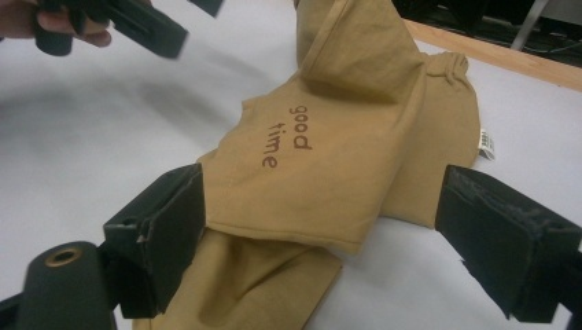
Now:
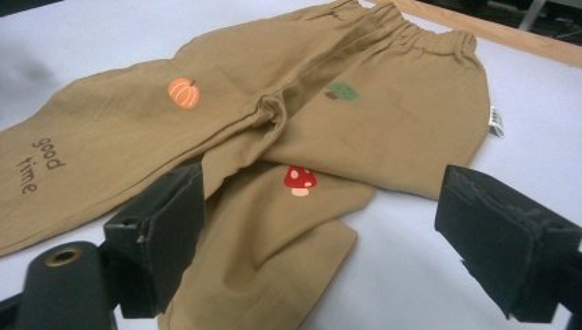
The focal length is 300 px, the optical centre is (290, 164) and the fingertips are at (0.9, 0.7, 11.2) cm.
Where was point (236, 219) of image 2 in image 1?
[215, 251]
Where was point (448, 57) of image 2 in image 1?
[439, 78]
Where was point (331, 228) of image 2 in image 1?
[315, 256]
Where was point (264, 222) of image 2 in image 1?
[245, 252]
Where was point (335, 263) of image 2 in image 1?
[318, 293]
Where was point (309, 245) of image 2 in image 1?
[292, 274]
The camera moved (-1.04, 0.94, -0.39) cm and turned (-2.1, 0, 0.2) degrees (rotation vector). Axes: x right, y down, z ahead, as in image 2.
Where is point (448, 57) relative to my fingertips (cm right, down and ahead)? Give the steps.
Match in image 1: (439, 78)
Lens distortion: small
With the camera's turn undone = (439, 78) rotated by (2.1, 0, -0.2) degrees = (440, 65)
Shift in x = 440 − 448 = -8 px, too small to triangulate
Estimated depth ≈ 29.4 cm
Right of the camera ≈ 15.6 cm
Down from the camera ≈ -10.6 cm
Offset = (right, down, depth) − fingertips = (15.6, -10.6, 29.4) − (0.9, 0.7, 11.2) = (14.7, -11.3, 18.2) cm
Between the fingers? no
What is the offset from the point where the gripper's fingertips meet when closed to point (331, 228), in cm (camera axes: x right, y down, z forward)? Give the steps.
Match in image 1: (315, 256)
Lens distortion: small
With the camera's turn undone = (315, 256) rotated by (2.1, 0, -0.2) degrees = (315, 244)
Shift in x = 315 − 331 = -16 px
Pixels from centre = 315 − 290 = 25 px
Depth = (focal length × move right − pixels from centre × move ahead) ÷ shift = (300 × (-1.04) − 25 × (-0.39)) ÷ (-16) = (-312 − (-9.75)) ÷ (-16) = -302.25 ÷ (-16) = 18.9 cm
Right of the camera = (x − centre x) × depth ÷ focal length = (331 − 290) × 18.9 ÷ 300 = 2.6 cm
Down from the camera = (y − centre y) × depth ÷ focal length = (228 − 164) × 18.9 ÷ 300 = 4.0 cm
Offset = (right, down, depth) − fingertips = (2.6, 4.0, 18.9) − (0.9, 0.7, 11.2) = (1.7, 3.3, 7.7) cm
Between the fingers? no
